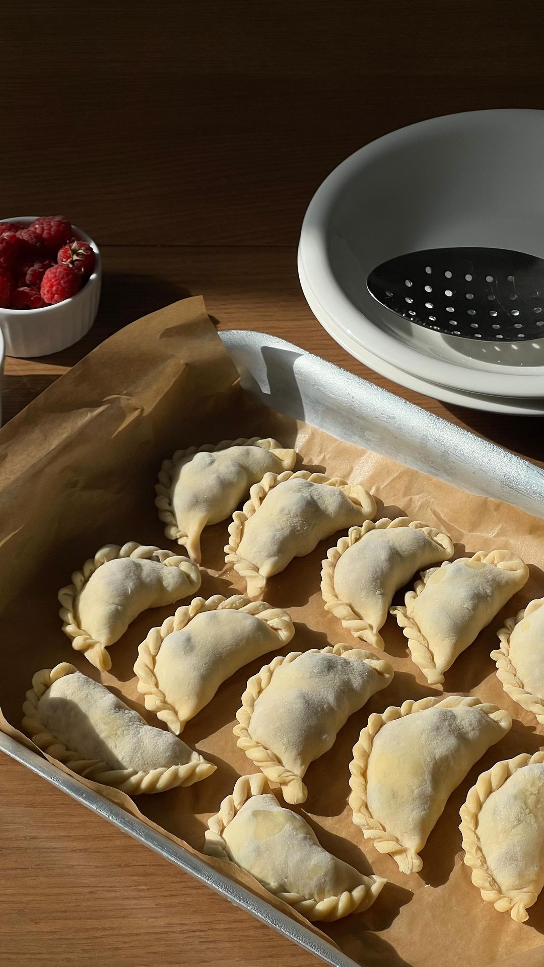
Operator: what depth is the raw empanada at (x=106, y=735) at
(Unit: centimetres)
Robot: ~63.6 centimetres
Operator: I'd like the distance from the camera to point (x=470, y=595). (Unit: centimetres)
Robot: ~68.2 centimetres
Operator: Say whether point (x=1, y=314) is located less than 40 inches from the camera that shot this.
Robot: yes
